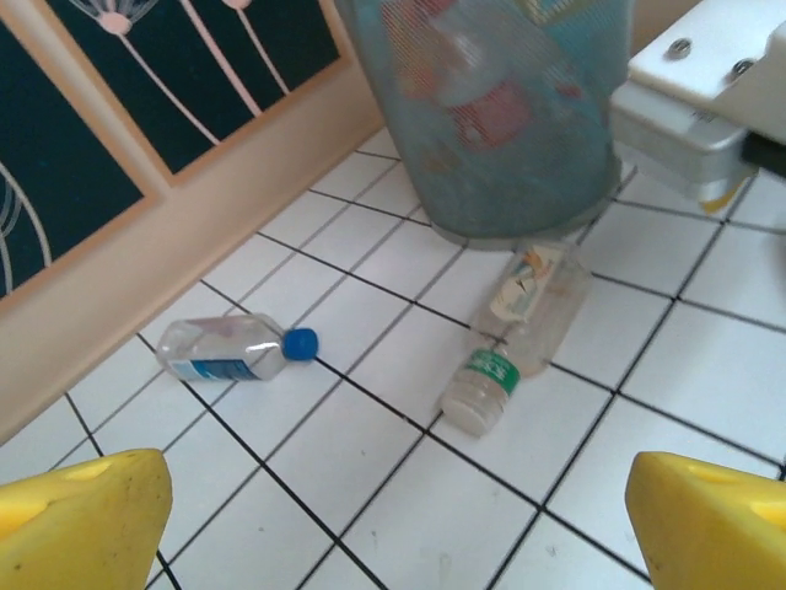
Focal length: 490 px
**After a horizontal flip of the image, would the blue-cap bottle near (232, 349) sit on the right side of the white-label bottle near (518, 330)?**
Yes

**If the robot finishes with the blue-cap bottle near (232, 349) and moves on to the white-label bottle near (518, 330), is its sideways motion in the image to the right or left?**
Right

